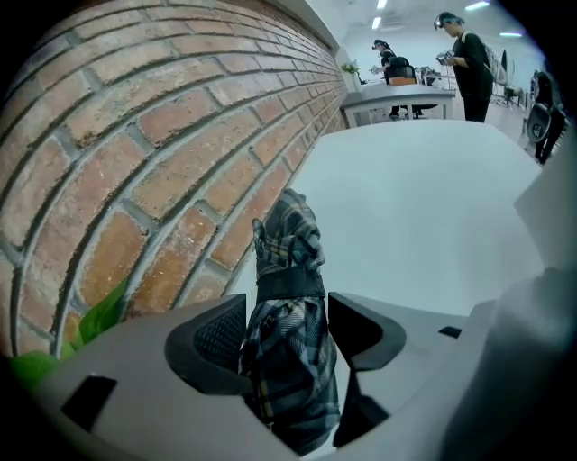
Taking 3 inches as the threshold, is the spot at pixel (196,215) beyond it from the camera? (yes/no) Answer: yes
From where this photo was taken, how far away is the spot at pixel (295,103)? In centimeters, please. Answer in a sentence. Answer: Along the camera's viewing axis, the spot at pixel (295,103) is 31.5 centimeters out.
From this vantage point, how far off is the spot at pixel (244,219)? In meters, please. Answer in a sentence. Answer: The spot at pixel (244,219) is at a depth of 0.222 meters.
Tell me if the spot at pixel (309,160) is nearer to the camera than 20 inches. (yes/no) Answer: yes
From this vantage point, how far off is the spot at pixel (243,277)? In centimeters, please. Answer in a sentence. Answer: Seen from the camera, the spot at pixel (243,277) lies at a depth of 22.0 centimeters.
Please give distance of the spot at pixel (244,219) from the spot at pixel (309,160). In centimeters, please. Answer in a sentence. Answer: The distance separating the spot at pixel (244,219) and the spot at pixel (309,160) is roughly 26.1 centimeters.
